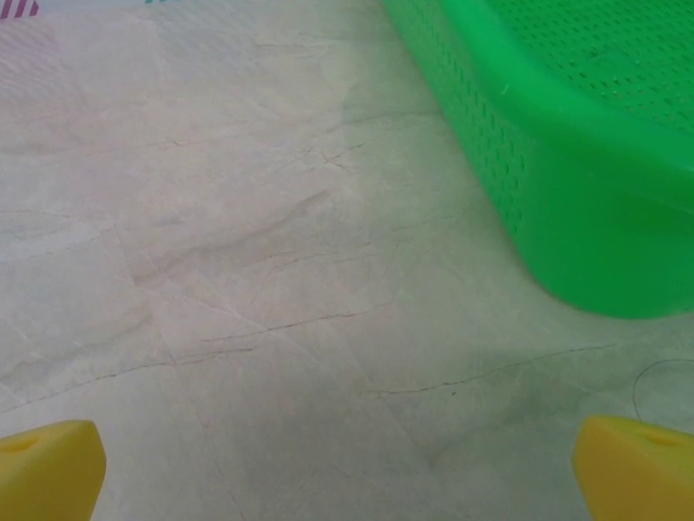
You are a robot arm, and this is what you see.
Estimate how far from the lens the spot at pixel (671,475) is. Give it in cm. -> 6.9 cm or so.
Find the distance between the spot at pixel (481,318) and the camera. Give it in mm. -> I'd estimate 178 mm.
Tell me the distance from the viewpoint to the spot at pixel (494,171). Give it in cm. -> It's roughly 18.3 cm from the lens.
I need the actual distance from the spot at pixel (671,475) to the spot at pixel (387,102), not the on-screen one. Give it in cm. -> Around 23.4 cm, point to point.
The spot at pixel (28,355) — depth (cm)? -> Around 17.8 cm.
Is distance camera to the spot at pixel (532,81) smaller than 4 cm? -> No
